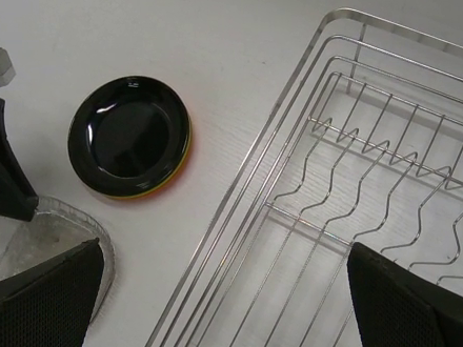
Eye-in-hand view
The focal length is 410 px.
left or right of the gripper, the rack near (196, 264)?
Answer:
left
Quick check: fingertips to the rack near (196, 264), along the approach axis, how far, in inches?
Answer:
6 in
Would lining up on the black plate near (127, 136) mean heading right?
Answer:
no
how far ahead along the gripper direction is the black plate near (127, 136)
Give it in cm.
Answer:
30 cm
